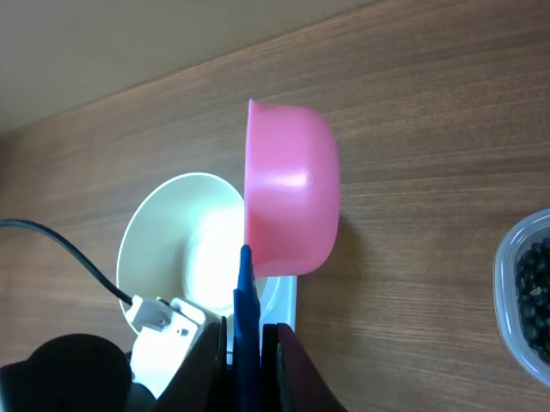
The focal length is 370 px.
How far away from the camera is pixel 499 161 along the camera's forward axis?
0.340 meters

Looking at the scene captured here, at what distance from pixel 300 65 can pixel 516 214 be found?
0.980ft

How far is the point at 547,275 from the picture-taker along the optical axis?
26.0 cm

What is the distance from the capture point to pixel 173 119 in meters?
0.569

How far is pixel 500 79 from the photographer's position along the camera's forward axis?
361 mm

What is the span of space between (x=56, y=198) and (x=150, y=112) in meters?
0.252

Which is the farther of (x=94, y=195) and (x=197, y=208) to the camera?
(x=94, y=195)

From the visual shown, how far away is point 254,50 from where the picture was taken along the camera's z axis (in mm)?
529

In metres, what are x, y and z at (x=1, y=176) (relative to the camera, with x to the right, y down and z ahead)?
(-0.620, -0.066, 0.797)

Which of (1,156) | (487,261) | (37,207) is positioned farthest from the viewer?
(1,156)

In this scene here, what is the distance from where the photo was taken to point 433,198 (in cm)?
35.7

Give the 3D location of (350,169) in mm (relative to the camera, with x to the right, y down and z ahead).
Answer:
(80, -39, 405)

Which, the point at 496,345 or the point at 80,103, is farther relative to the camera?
the point at 80,103

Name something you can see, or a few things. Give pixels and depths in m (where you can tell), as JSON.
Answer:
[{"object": "pink scoop", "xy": [288, 188]}, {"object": "bowl", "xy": [174, 239], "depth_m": 0.419}, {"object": "scale", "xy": [282, 300], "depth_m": 0.370}]

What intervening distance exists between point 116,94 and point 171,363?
21.93 inches

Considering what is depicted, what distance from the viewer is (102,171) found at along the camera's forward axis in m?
0.618

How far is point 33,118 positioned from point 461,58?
2.708 feet

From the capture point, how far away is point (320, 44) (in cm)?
47.6
